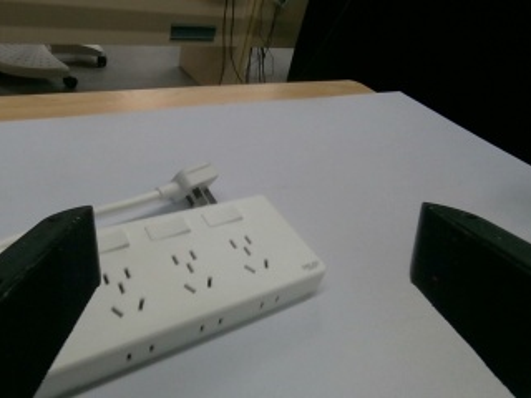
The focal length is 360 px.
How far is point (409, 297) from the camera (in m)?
0.279
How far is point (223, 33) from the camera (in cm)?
162.6
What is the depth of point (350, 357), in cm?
23.0
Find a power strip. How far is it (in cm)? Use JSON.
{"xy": [206, 266], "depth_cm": 23.3}
